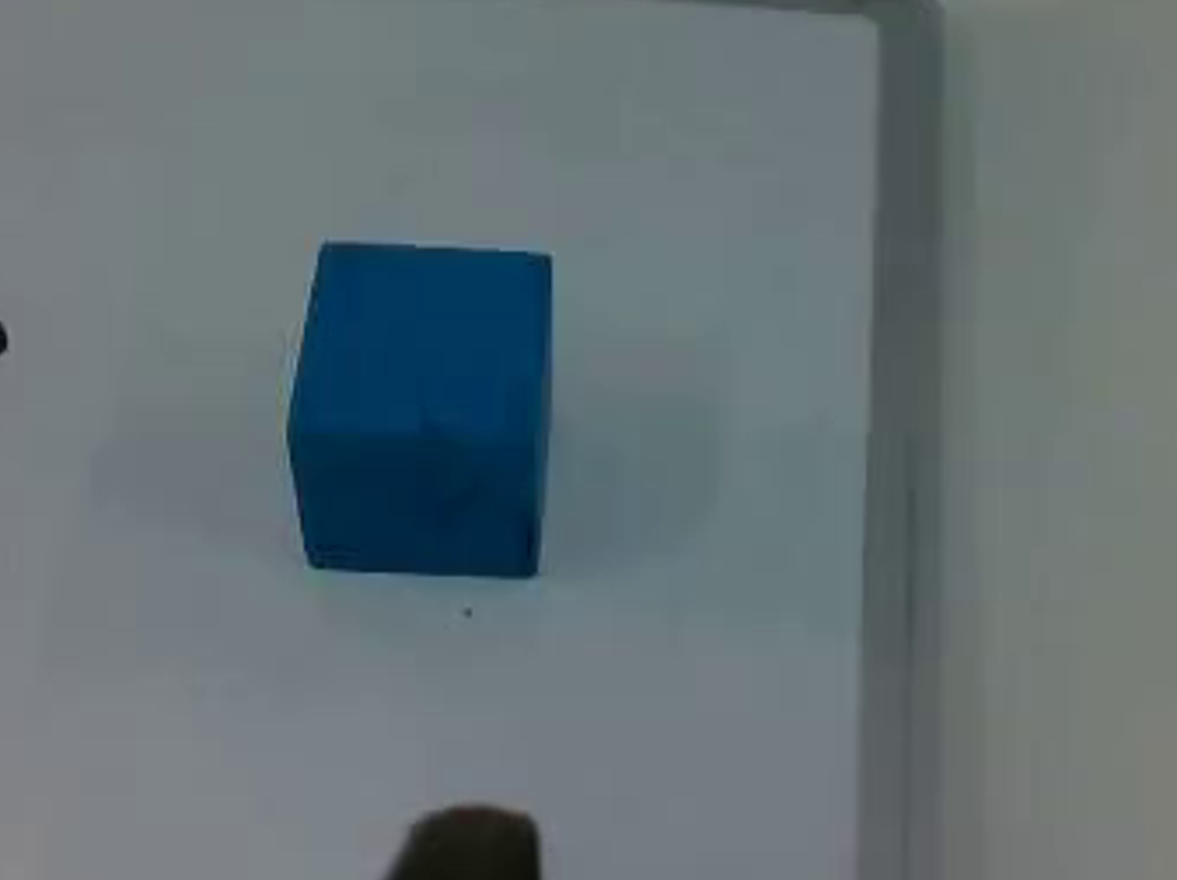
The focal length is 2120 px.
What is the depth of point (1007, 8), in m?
0.58
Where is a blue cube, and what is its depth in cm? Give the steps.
Pixel: (420, 413)
Edges: (410, 574), (427, 250)
Span in the image = sqrt((427 - 410)^2 + (574 - 250)^2) = 324 px
Actual span: about 6.9 cm
Distance from the camera = focal length * actual span / span in the image = 2120 * 6.9 / 324 = 45.1 cm
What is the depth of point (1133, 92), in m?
0.56
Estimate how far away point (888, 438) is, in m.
0.48
